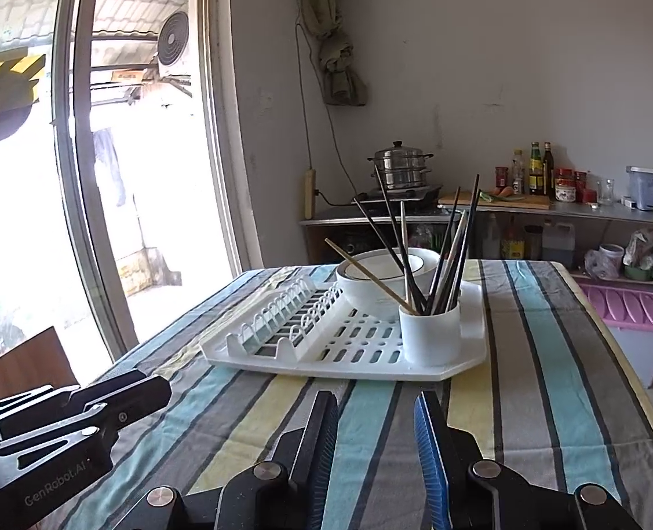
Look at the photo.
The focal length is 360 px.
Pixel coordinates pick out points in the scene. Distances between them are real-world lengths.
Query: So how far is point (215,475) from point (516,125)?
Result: 177.2cm.
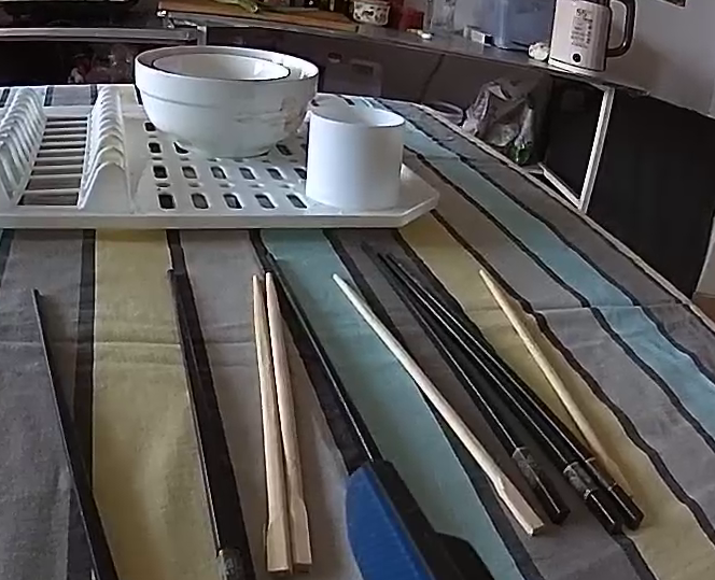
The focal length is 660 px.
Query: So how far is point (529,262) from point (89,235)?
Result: 30.1cm.
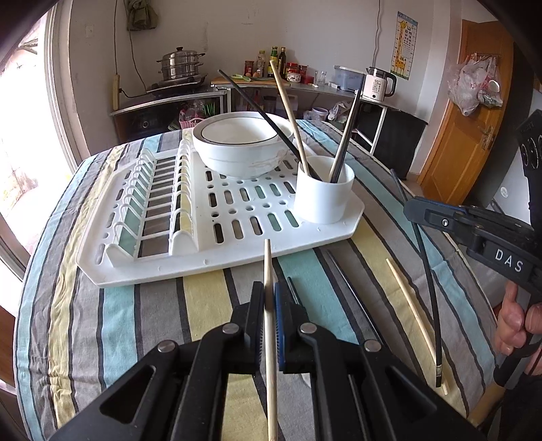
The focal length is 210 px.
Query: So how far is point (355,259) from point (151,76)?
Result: 174.9cm.
